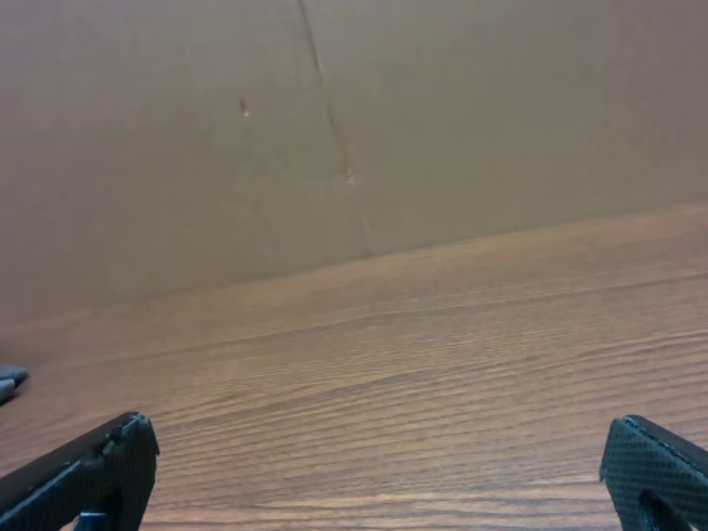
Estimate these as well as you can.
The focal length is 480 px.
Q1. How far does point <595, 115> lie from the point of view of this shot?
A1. 53.3 cm

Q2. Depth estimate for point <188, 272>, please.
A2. 70.0 cm

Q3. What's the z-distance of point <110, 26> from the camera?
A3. 56.2 cm

